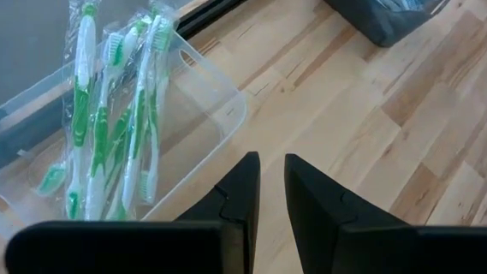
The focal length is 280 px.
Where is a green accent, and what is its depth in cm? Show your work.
Position in the image: (80, 115)
Endpoints: (78, 146), (82, 89)
Apparent size = sqrt((82 - 78)^2 + (146 - 89)^2) = 57 px
True size ≈ 4.9 cm
Distance from the camera = focal length * true size / apparent size = 280 * 4.9 / 57 = 24.1 cm
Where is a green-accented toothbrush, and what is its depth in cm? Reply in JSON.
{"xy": [85, 61], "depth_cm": 23.0}
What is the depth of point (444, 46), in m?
0.433
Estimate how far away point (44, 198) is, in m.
0.255
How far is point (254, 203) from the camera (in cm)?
7.5
